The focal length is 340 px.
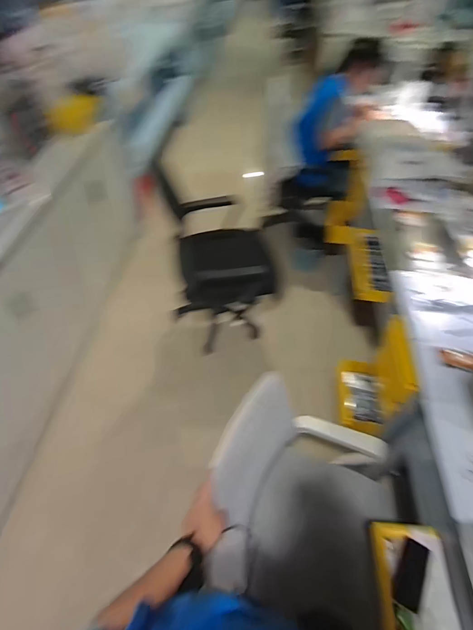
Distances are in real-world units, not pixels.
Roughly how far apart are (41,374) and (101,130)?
1540mm

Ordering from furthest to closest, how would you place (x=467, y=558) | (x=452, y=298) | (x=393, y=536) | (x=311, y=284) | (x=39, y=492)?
1. (x=311, y=284)
2. (x=39, y=492)
3. (x=452, y=298)
4. (x=393, y=536)
5. (x=467, y=558)

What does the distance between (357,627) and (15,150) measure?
224.2 cm

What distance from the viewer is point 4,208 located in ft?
4.39

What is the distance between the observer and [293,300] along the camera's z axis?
2.49 meters

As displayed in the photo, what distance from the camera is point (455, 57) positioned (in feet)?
6.80

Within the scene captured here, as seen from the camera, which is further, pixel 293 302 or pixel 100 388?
pixel 293 302

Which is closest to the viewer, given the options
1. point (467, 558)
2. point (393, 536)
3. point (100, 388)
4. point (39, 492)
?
point (467, 558)

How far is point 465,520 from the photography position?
2.599ft

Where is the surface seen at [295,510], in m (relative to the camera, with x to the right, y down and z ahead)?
(0.202, 0.673, 1.182)

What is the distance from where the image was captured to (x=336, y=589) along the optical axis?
1.09 meters

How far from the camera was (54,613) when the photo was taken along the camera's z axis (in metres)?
1.52

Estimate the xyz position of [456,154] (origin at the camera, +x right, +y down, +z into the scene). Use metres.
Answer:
(1.204, -0.879, 1.880)

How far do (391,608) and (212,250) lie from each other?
1695 mm

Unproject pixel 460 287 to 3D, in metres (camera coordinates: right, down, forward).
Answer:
(0.840, -0.104, 1.286)

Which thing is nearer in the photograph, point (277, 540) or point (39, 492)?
point (277, 540)

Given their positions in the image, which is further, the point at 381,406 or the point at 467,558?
the point at 381,406

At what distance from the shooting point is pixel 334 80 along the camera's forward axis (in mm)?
2196

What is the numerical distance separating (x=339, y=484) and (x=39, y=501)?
4.449 feet

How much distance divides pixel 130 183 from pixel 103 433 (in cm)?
171.2

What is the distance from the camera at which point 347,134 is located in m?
2.22

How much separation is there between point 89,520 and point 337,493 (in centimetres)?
127.5

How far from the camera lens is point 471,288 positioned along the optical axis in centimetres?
126.8
